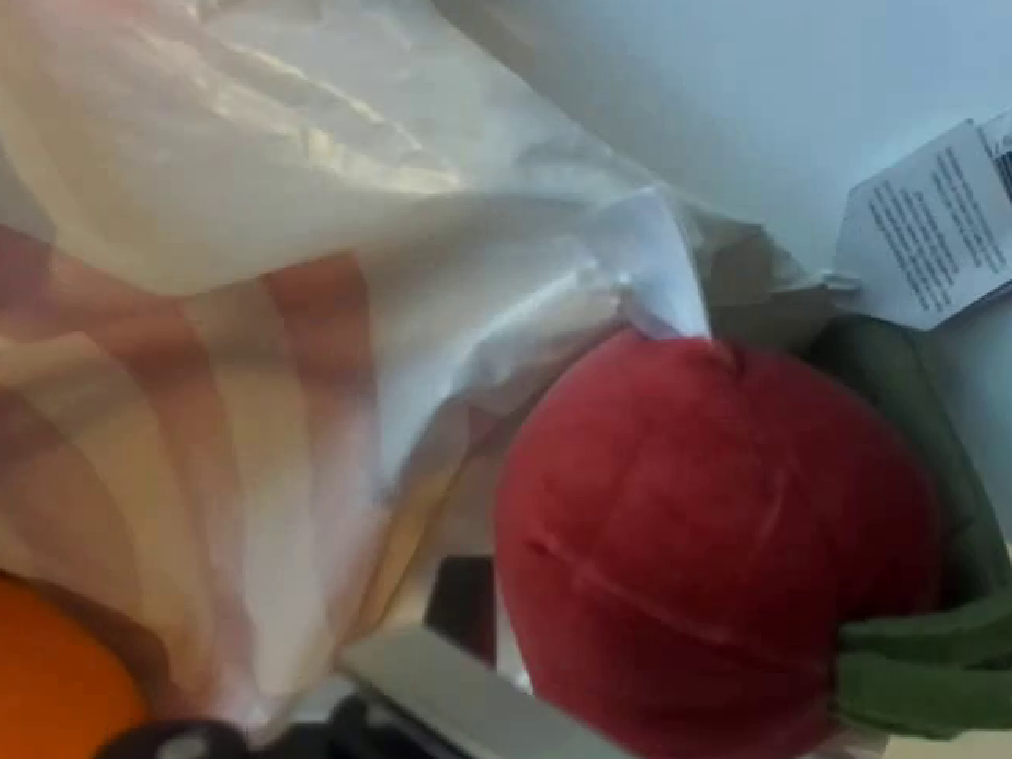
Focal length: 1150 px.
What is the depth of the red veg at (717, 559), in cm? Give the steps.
True span ≈ 6.5 cm
Edge pixels: (529, 414), (837, 652)
Span in pixels = √((837 - 529)² + (652 - 414)²) = 389 px
Distance from the camera = focal length × true span / span in pixels = 1150 × 6.5 / 389 = 19.2 cm
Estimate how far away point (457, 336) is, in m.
0.214
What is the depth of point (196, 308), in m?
0.234
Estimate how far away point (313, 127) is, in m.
0.184
